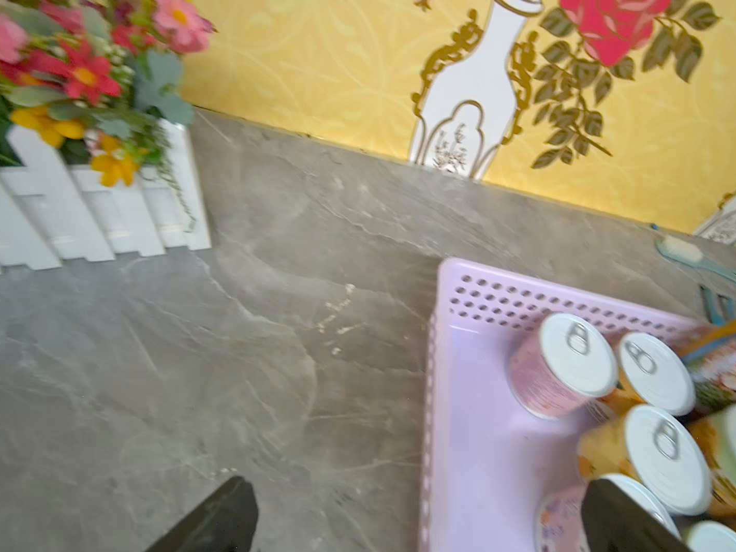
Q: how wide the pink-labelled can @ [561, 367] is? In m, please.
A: 0.094
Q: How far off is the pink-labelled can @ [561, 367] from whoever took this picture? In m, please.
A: 0.291
